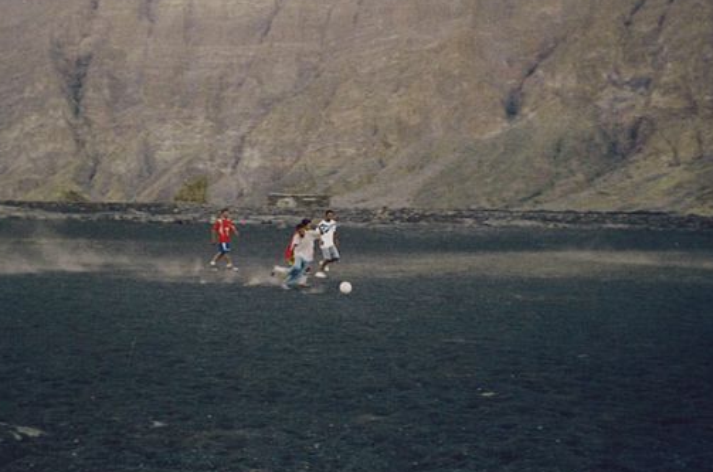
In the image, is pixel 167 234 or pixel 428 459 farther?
pixel 167 234

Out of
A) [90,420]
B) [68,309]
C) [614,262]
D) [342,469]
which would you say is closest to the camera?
[342,469]

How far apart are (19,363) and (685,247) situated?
44.8 m

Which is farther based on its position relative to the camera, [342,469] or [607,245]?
[607,245]

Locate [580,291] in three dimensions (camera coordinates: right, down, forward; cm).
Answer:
(671, 166, 2755)

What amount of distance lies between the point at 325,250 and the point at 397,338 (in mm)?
11506

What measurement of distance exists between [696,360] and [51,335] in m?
11.9

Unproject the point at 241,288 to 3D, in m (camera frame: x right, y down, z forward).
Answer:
(-3.43, 1.56, 26.54)

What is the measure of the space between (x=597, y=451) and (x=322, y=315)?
36.7 ft

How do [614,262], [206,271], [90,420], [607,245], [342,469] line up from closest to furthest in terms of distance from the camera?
1. [342,469]
2. [90,420]
3. [206,271]
4. [614,262]
5. [607,245]

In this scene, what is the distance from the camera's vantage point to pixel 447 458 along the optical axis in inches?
386

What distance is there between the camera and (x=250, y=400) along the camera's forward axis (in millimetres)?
12130

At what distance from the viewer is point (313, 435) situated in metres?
10.5

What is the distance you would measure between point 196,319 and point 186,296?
4.49 meters

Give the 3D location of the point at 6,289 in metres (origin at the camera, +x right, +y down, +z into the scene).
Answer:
(-10.07, 1.56, 25.22)

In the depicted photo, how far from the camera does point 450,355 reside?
52.4 ft

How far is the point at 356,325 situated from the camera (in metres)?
19.4

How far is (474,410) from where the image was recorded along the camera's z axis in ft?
39.1

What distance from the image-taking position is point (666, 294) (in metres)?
27.3

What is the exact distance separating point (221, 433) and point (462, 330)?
9162mm

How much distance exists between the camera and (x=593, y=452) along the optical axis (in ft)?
33.3

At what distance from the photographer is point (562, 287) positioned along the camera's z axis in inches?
1132

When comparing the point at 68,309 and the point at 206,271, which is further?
the point at 206,271
